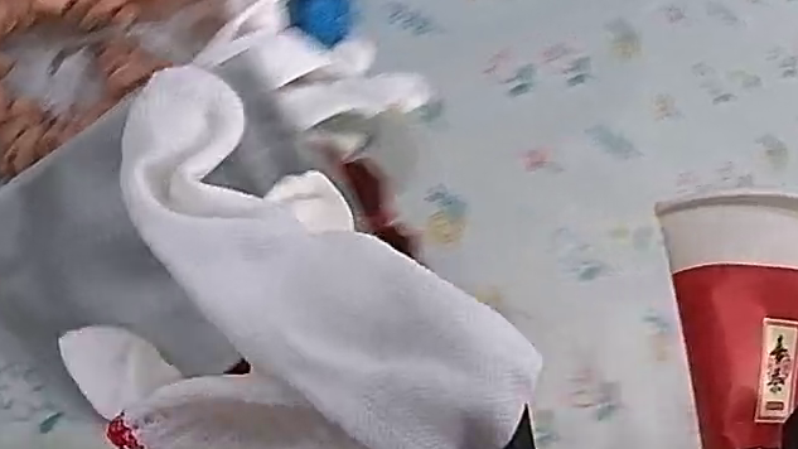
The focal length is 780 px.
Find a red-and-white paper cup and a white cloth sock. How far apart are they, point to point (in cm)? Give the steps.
Red-and-white paper cup: pixel (794, 290), depth ≈ 19.0 cm
White cloth sock: pixel (416, 342), depth ≈ 11.2 cm
Difference in the image plane ≈ 9.5 cm
Depth difference = 19.0 − 11.2 = 7.8 cm
Straight-line distance = √(difference in the image plane² + depth difference²) = √(9.5² + 7.8²) = 12.3 cm
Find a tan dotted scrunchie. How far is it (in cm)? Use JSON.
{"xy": [3, 126], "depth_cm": 20.0}
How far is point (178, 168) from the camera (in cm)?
14.3
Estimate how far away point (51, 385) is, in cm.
19.2
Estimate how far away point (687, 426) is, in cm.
28.4
